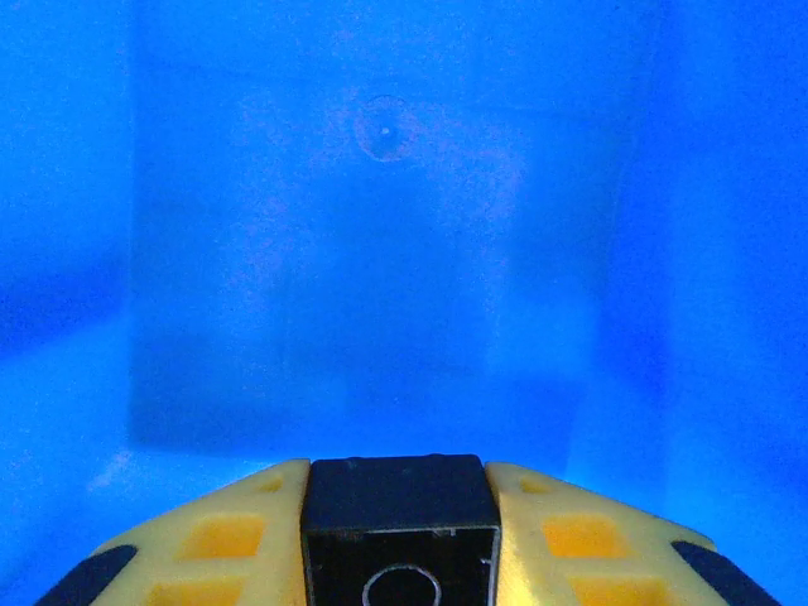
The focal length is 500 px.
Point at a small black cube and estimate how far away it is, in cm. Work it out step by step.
Position in the image: (402, 530)
Edges: (301, 530), (500, 530)
Size in the image = 500 − 301 = 199 px
Actual size ≈ 2.8 cm
Distance from the camera = focal length × actual size / size in the image = 500 × 2.8 / 199 = 7.0 cm
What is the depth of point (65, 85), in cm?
9.7
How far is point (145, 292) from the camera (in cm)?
12.6
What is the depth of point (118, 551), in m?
0.06
